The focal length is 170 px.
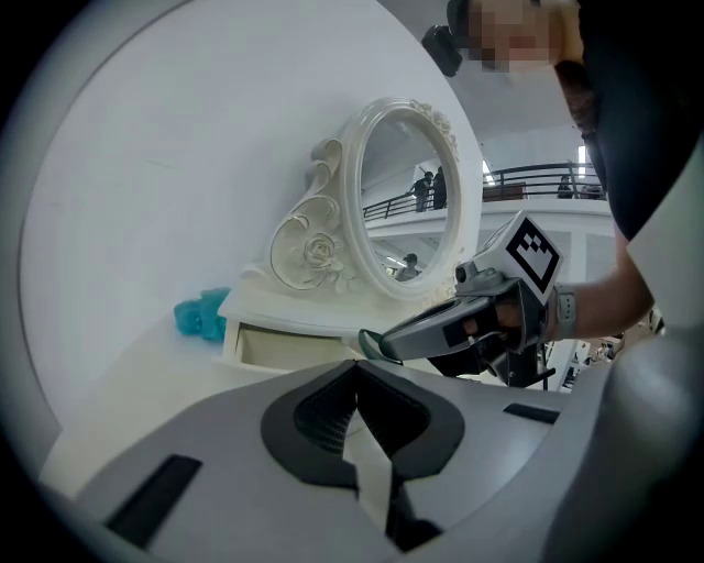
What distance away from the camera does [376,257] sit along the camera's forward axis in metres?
0.37

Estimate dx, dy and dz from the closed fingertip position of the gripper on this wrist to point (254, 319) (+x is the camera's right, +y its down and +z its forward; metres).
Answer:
(-0.109, -0.014, 0.043)

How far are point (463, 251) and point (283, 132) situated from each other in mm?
704

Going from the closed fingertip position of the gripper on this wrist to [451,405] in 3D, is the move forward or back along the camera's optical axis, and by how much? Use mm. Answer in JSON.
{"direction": "back", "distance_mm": 61}

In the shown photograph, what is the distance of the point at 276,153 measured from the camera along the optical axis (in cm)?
26.4

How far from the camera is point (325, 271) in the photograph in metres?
0.32

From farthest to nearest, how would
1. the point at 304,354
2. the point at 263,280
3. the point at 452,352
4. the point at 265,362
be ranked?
the point at 263,280, the point at 304,354, the point at 265,362, the point at 452,352

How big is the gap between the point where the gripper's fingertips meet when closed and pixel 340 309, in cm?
24.8

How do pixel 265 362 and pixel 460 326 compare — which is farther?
pixel 265 362

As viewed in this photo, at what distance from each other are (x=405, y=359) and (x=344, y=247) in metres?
0.25

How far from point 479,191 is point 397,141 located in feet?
2.42

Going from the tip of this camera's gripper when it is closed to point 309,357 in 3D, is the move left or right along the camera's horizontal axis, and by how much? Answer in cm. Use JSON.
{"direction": "left", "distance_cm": 7.0}

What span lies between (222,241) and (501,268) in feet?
1.28

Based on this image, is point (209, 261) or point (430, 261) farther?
point (430, 261)

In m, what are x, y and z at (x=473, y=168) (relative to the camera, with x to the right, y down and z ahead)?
(0.670, -0.629, 0.703)

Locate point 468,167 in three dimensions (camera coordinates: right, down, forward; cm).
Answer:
(50.4, -50.1, 56.2)

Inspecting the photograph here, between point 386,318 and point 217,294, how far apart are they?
38.7cm

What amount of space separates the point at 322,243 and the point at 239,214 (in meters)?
0.17

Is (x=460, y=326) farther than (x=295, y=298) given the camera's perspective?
No

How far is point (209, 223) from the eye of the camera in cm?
22.9

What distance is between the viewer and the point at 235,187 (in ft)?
0.79

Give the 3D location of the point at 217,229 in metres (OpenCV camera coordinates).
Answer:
(-0.241, -0.092, 0.238)

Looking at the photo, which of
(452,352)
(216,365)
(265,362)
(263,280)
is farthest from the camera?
(263,280)

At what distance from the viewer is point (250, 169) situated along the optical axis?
0.25 m

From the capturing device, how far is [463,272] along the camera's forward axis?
165 mm

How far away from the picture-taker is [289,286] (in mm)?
285

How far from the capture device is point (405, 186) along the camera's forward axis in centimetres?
45.3
